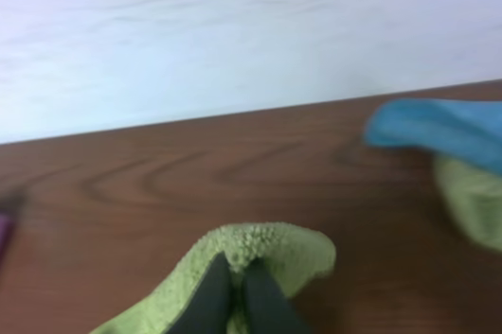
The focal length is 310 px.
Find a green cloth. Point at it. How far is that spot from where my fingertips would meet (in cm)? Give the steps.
Where the fingertips would meet: at (231, 275), depth ≈ 9.5 cm
Green cloth: at (493, 202), depth ≈ 25.1 cm
Forward = object depth - fingertip depth = 25.1 - 9.5 = 15.6 cm
Right of the fingertips ≈ 21.6 cm
Down from the fingertips ≈ -0.1 cm
Distance = √(forward² + right² + down²) = √(15.6² + 21.6² + (-0.1)²) = 26.6 cm
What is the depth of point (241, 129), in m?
0.410
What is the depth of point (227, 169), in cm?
37.6
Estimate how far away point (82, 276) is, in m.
0.339
